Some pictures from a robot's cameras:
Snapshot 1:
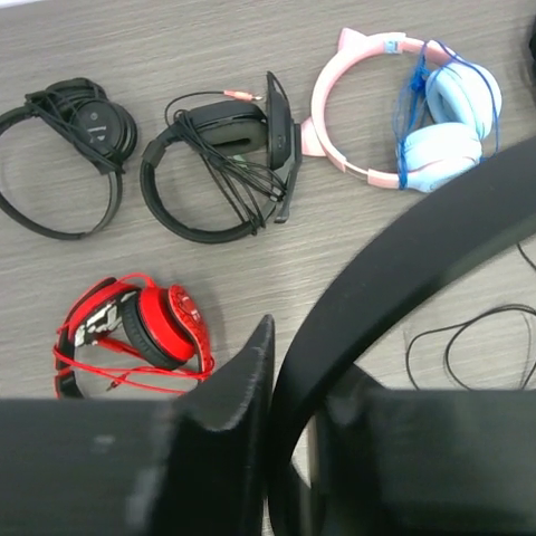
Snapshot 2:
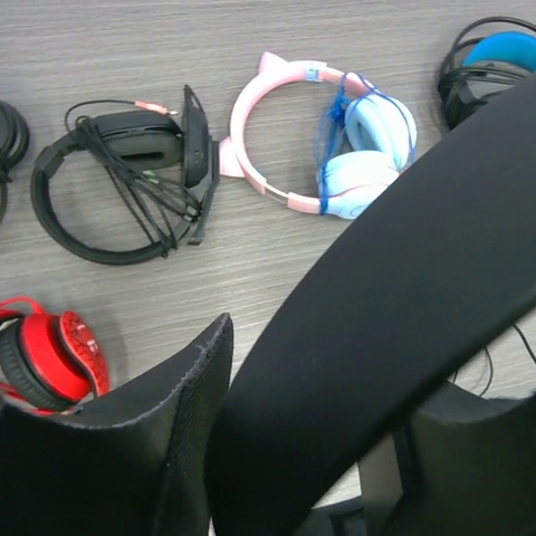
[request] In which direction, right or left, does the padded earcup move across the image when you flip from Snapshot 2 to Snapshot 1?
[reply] Right
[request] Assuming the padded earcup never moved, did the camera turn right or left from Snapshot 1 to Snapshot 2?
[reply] Right
